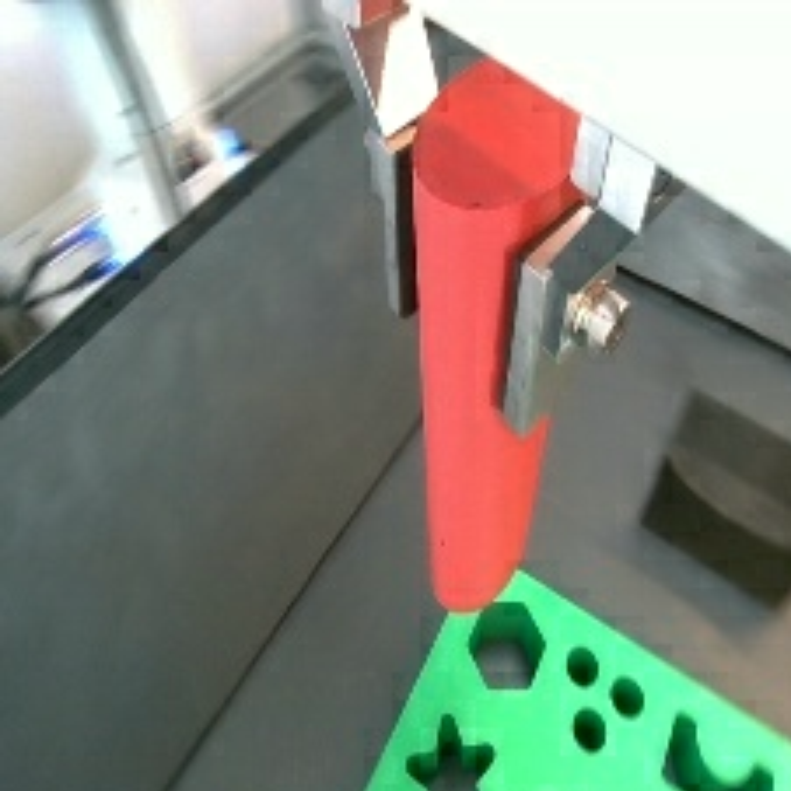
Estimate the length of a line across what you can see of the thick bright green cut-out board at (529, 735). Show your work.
Real size ≈ 24.6 cm
Edges: (393, 735), (778, 735)
Size in the image = 778 - 393 = 385 px
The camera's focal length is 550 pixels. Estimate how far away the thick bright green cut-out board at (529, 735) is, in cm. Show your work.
Distance = focal length × real size / size in the image = 550 × 24.6 / 385 = 35.1 cm
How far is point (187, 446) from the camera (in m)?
0.402
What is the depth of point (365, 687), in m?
0.419
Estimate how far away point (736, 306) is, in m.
0.575
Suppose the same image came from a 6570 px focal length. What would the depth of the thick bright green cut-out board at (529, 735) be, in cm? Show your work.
Distance = focal length × real size / size in the image = 6570 × 24.6 / 385 = 419.8 cm
